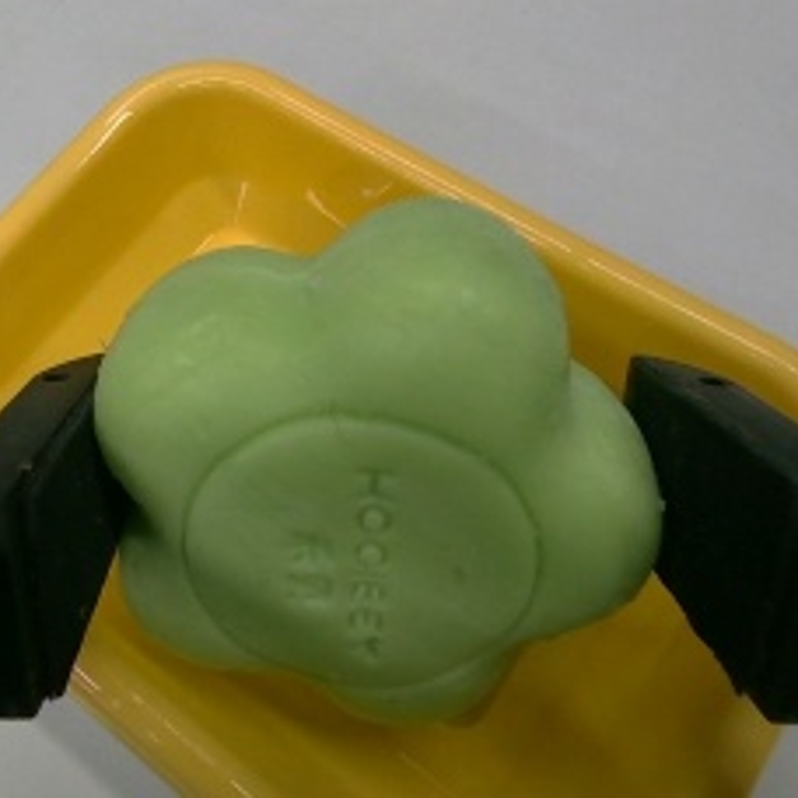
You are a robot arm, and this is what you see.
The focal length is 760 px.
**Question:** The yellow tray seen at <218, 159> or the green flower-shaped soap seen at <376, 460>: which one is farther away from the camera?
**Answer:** The yellow tray.

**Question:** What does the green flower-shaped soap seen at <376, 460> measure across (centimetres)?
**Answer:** 5.4 centimeters.

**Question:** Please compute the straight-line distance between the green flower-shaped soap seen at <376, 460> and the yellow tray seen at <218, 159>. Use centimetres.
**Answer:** 9.0 centimeters.

